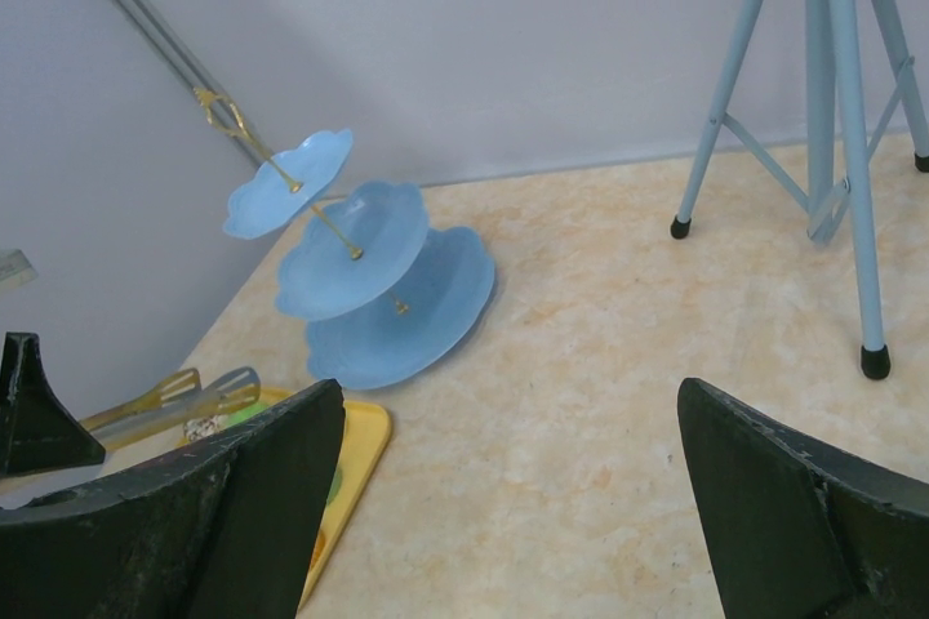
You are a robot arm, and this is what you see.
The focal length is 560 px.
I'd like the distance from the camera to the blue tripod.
343 millimetres.
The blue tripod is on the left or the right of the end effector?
Right.
